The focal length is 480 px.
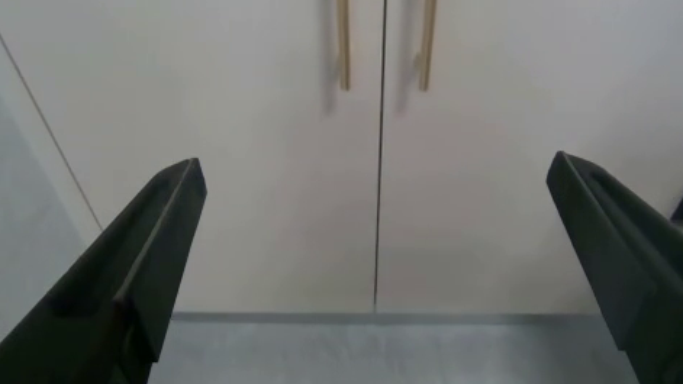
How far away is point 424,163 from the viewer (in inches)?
22.54

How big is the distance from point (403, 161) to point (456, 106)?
0.306ft

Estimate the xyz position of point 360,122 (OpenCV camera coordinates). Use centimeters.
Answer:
(2.1, -7.8, 53.3)

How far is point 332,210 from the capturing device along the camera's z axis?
63.2cm

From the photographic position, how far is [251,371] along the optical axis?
84.4cm

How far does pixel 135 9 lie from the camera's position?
0.447 m

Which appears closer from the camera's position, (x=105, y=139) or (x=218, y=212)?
(x=105, y=139)

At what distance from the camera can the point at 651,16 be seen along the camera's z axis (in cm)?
44.5

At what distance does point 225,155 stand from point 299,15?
0.651 feet

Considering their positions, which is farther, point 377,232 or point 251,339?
point 251,339

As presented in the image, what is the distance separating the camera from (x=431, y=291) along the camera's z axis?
0.756m

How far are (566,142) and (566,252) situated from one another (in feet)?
0.684

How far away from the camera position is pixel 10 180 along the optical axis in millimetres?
542

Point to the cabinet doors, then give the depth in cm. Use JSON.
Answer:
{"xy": [382, 73], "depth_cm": 49.2}

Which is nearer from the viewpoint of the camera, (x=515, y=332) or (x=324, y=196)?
(x=324, y=196)

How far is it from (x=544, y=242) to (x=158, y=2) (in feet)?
1.875

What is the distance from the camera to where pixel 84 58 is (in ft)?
1.581

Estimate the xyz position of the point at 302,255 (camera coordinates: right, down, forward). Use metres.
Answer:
(-0.058, 0.093, 0.695)
